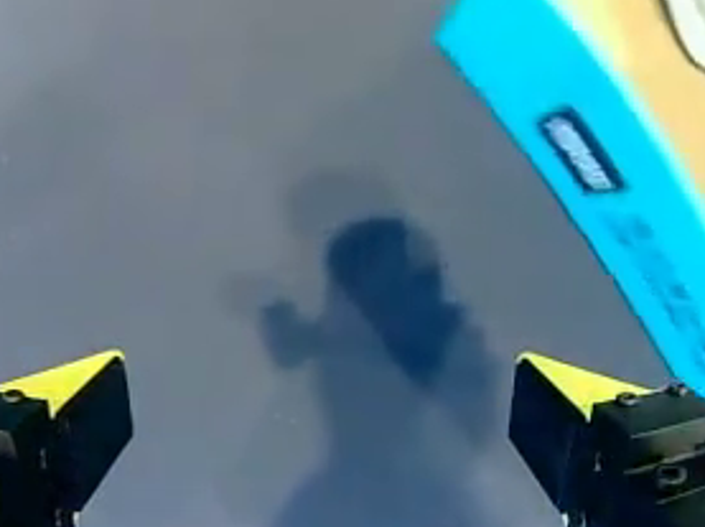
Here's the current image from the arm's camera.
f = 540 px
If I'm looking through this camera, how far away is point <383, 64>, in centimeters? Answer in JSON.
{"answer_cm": 32}
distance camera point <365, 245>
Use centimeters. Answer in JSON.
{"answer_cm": 33}
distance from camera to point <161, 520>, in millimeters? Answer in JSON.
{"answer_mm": 349}
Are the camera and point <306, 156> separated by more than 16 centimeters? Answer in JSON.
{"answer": true}
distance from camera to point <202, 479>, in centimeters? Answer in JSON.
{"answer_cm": 35}
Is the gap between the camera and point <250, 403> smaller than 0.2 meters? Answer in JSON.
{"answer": false}
